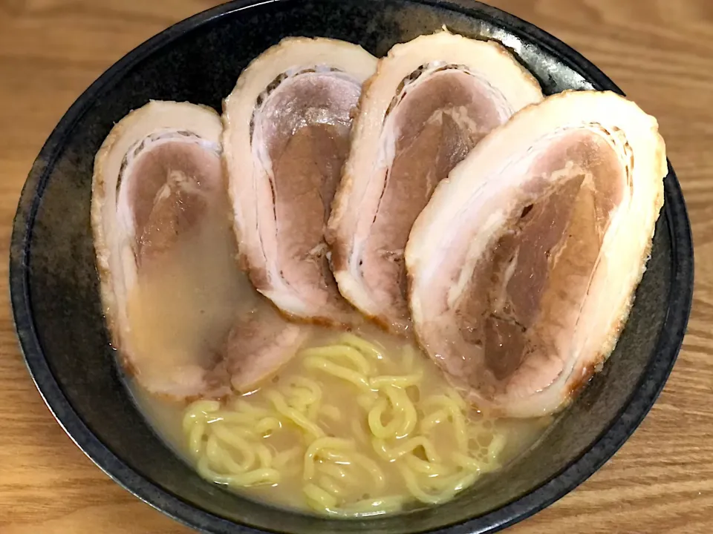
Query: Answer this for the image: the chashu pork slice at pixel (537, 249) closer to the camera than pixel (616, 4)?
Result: yes
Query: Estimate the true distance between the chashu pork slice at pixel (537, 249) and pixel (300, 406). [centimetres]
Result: 8.2 centimetres
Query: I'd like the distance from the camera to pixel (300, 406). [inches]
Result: 11.2 inches
